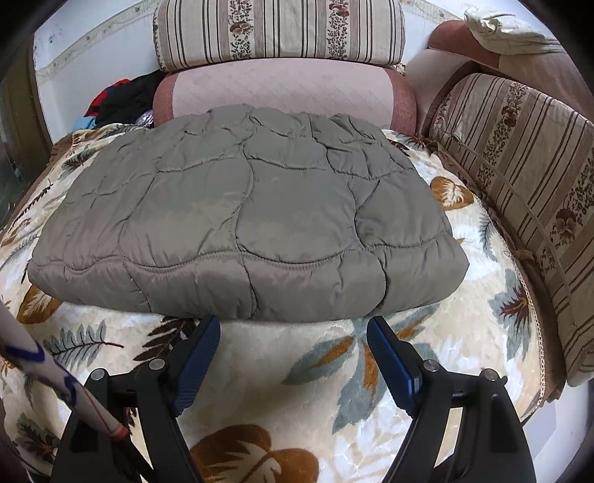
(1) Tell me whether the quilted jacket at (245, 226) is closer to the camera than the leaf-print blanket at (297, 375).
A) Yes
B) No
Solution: A
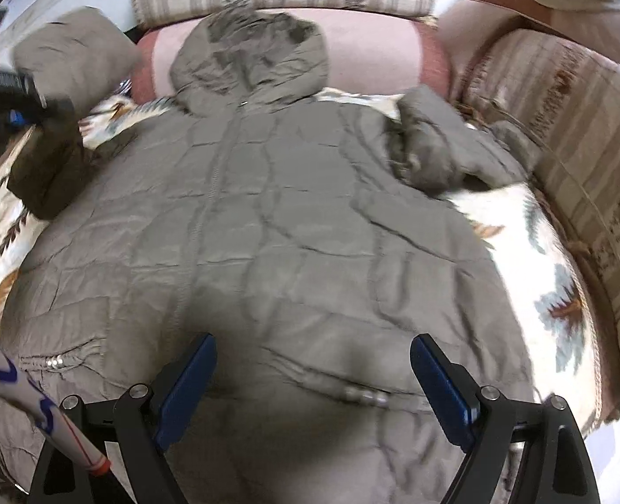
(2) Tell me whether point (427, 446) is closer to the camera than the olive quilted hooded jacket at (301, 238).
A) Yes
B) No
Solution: A
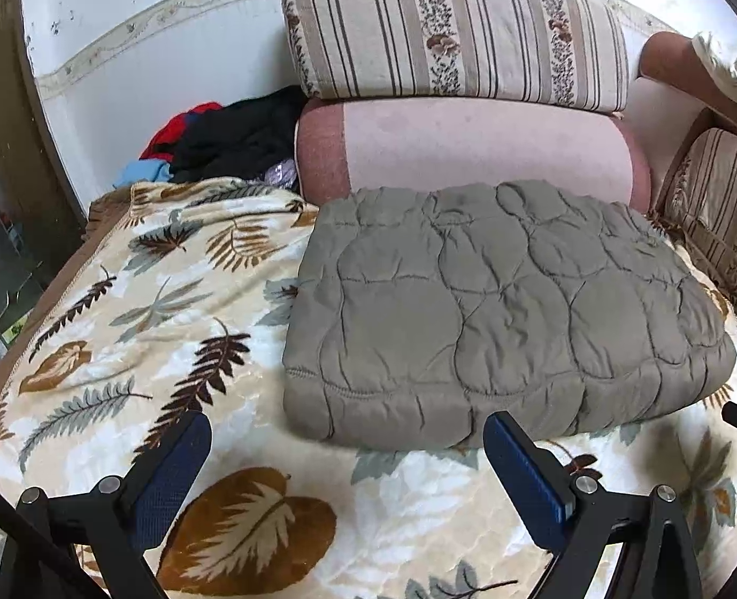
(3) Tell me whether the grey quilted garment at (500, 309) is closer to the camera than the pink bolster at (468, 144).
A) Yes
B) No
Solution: A
